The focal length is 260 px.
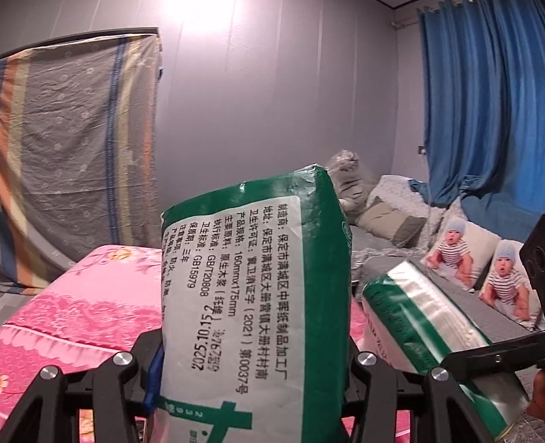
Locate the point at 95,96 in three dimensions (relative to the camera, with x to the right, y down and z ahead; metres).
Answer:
(-0.986, -0.751, 1.135)

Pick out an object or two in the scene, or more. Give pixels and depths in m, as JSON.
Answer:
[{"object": "green-and-white tissue pack", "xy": [250, 347], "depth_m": 0.070}]

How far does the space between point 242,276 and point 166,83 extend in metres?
2.10

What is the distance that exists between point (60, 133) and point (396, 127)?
2.91m

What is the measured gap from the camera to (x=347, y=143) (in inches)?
90.84

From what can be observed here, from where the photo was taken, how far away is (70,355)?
0.27 metres

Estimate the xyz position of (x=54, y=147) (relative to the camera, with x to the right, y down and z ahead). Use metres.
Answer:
(-1.260, -0.474, 1.109)

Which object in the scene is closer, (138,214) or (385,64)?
(138,214)

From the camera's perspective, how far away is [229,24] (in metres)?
1.72

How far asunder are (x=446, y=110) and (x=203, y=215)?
92.60 inches

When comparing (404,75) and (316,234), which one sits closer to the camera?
(316,234)

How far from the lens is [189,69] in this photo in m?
1.73

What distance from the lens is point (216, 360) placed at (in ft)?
0.23

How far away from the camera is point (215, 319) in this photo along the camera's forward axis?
0.250 ft

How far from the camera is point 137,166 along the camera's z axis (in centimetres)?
134.6

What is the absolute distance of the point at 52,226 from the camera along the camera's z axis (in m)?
1.19

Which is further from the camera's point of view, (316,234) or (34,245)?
(34,245)

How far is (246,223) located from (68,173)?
162.8 centimetres
